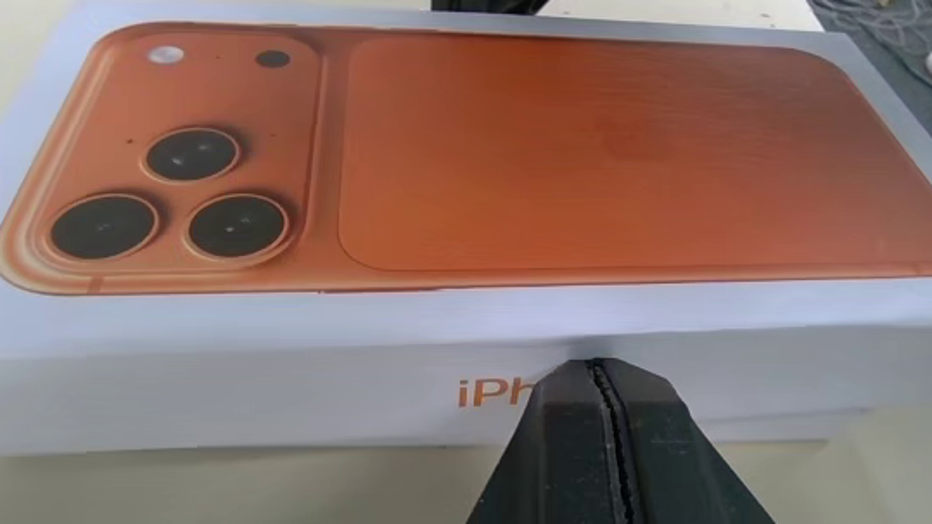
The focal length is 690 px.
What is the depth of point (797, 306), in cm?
10.0
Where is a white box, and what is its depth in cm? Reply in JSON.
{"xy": [773, 360], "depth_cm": 10.2}
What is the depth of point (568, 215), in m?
0.107
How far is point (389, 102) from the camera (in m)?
0.123
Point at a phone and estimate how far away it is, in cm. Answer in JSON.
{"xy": [220, 158], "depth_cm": 11.0}
